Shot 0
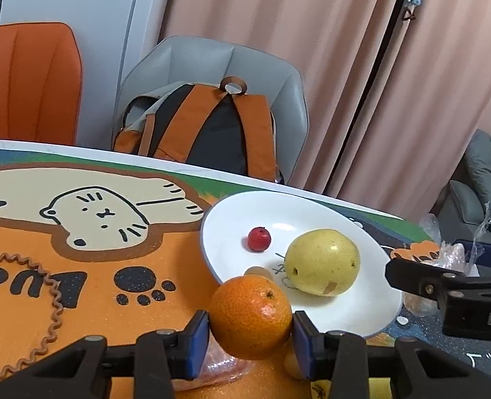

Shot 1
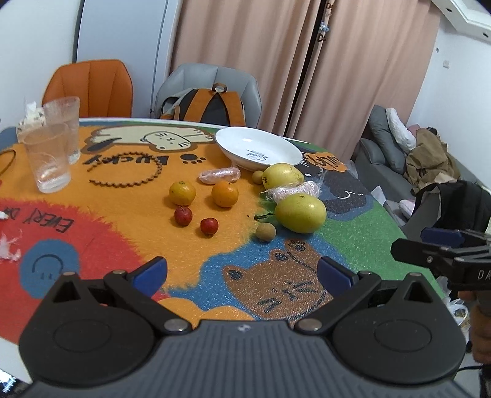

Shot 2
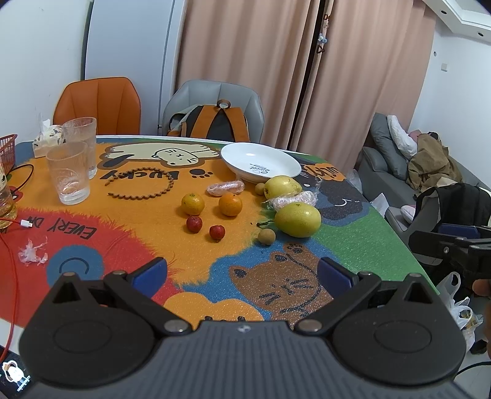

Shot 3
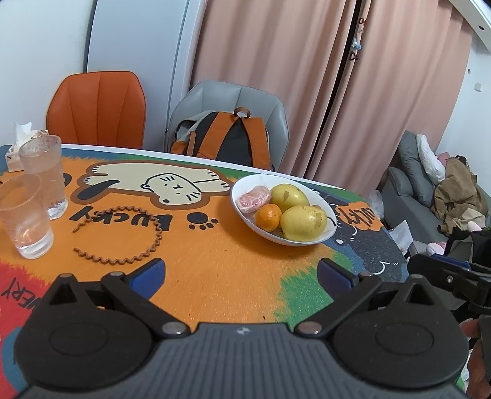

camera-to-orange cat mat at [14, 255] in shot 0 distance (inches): 9.3
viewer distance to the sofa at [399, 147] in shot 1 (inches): 70.5
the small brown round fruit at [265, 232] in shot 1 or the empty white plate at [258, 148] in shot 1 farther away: empty white plate
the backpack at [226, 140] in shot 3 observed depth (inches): 31.4
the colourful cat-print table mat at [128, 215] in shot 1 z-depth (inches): 11.7
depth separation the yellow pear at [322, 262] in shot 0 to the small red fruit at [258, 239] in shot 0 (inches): 2.3
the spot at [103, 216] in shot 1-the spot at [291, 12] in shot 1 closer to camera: spot at [103, 216] in shot 1
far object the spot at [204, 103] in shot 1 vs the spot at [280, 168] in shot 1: spot at [204, 103] in shot 1
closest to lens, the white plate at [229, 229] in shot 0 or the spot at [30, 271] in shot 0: spot at [30, 271] in shot 0
